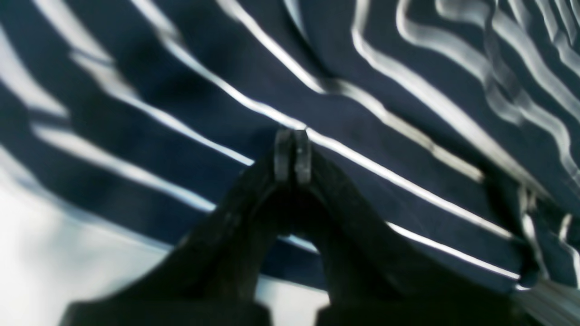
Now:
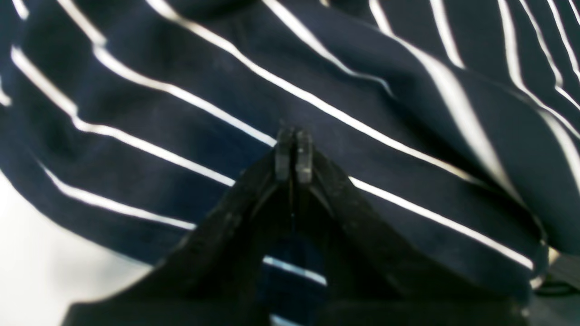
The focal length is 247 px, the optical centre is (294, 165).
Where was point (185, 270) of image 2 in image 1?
on the gripper
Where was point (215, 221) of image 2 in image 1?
on the gripper
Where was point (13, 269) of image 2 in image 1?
out of view
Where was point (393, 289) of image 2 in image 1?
on the gripper
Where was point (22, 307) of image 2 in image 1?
out of view
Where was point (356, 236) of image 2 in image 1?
on the gripper
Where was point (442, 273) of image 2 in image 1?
on the gripper
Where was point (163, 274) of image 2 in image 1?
on the gripper
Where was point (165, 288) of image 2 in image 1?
on the gripper
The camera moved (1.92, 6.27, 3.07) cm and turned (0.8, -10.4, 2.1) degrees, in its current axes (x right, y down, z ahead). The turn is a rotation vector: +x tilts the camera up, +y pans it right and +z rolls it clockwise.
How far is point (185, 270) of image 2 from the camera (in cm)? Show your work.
Same point in image 1: it moves with the camera, so can't triangulate
Depth ≈ 5.4 cm
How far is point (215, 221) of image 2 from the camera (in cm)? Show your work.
Same point in image 1: it moves with the camera, so can't triangulate
Depth ≈ 6.7 cm
